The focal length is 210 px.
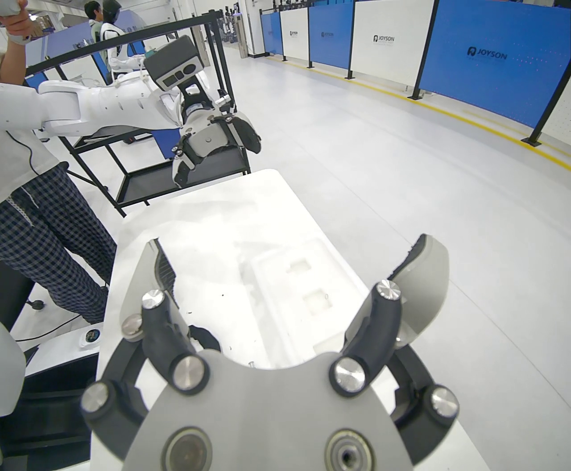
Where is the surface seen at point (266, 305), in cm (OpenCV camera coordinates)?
(-3.2, 17.9, 47.9)

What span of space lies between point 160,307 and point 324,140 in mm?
2315

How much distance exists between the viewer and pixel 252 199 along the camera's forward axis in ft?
2.40

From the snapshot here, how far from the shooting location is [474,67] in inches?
81.19

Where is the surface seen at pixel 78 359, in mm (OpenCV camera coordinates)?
(-649, 429, 631)

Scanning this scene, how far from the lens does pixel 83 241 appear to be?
2.807 feet

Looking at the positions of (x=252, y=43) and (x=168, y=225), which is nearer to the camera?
(x=168, y=225)

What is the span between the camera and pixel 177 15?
4201 mm

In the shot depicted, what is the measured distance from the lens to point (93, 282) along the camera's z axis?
901 millimetres

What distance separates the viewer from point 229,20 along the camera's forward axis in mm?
4764

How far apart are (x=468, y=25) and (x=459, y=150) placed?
57.19 inches

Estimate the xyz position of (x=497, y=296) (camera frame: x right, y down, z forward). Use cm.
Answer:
(108.9, 35.5, 98.7)

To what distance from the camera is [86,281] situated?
2.784ft

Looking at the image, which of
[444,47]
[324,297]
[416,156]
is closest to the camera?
[324,297]

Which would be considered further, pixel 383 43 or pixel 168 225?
pixel 383 43

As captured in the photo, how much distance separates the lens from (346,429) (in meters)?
0.05

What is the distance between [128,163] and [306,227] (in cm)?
250.4

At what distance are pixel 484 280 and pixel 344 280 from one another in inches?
44.09

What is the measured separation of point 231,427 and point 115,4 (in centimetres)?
268.4

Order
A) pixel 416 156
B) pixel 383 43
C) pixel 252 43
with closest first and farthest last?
pixel 416 156 → pixel 383 43 → pixel 252 43

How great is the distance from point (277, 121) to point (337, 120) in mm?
705

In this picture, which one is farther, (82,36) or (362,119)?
(82,36)

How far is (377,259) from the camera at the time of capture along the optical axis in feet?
3.94
